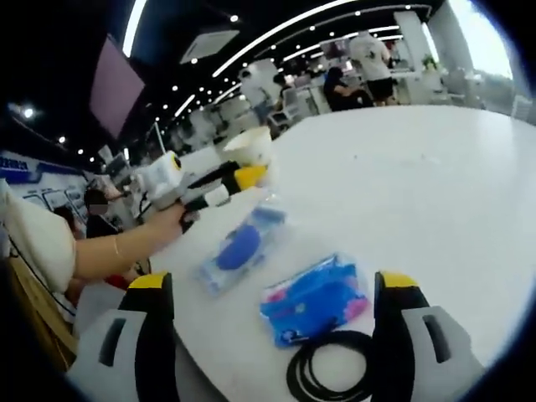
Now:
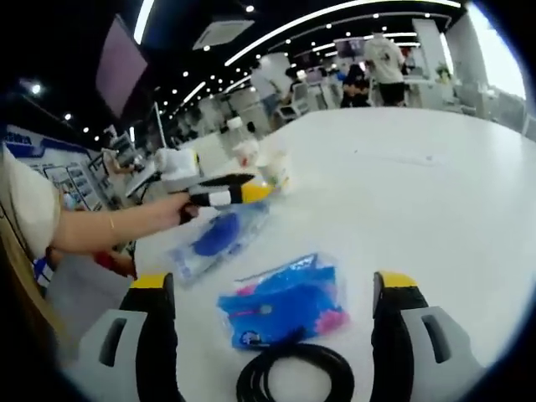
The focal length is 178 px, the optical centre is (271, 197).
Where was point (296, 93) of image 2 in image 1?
[286, 98]
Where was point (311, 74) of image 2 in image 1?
[300, 79]
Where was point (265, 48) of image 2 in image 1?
[251, 55]
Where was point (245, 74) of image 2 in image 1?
[234, 84]
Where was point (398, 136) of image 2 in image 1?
[392, 137]
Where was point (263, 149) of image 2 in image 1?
hidden
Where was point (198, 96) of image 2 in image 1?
[188, 109]
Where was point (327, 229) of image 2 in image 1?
[340, 233]
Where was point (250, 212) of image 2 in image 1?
[266, 224]
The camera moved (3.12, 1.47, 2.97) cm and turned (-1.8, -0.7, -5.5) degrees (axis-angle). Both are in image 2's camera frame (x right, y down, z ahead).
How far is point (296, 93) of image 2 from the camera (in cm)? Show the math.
In image 1: (286, 98)
Lens distortion: too large to triangulate
Estimated depth ~ 250.3 cm
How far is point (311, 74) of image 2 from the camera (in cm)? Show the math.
In image 1: (300, 79)
Lens distortion: too large to triangulate
Estimated depth ~ 269.7 cm
